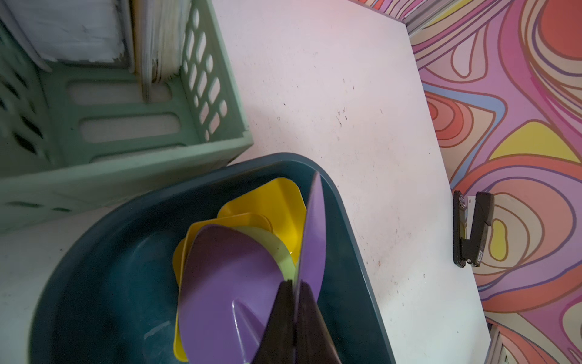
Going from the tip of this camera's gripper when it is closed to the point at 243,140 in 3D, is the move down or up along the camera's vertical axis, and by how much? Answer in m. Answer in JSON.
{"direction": "up", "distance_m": 0.067}

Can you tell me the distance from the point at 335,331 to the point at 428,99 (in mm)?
548

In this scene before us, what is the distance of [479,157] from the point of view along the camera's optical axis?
0.462 m

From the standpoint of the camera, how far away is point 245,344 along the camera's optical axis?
121 millimetres

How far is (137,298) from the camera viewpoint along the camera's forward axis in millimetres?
131

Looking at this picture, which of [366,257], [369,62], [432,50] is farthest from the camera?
[432,50]

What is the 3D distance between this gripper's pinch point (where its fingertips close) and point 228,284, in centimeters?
4.9

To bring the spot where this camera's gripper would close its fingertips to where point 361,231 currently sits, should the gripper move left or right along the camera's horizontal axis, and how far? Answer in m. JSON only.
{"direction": "right", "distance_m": 0.092}

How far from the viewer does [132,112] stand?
0.474ft

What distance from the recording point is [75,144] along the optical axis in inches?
4.95

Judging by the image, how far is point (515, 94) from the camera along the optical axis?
1.307 feet

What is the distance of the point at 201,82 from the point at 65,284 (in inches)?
4.59

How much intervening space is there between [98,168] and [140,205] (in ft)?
0.087

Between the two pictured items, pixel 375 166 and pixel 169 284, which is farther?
pixel 375 166

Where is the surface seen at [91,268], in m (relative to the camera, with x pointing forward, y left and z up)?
(0.093, 0.092, -0.038)

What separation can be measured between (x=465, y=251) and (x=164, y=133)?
543mm

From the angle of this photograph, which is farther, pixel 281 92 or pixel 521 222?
pixel 521 222

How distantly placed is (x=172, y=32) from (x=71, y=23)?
0.150 feet

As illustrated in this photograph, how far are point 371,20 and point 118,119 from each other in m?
0.430

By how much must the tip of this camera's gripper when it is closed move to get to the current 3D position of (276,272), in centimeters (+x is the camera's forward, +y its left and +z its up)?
(4.6, 1.1, -1.1)

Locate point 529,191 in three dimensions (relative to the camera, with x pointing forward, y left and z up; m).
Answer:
(0.410, -0.481, -0.025)

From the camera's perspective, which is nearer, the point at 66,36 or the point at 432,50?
the point at 66,36

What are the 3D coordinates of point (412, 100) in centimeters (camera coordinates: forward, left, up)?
(42.1, -24.9, 15.2)

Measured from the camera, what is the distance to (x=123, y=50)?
0.429ft

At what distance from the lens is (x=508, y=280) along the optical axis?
1.527ft

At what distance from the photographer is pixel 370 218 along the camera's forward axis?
28.5 centimetres

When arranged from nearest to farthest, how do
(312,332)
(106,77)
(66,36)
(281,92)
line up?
(312,332)
(66,36)
(106,77)
(281,92)
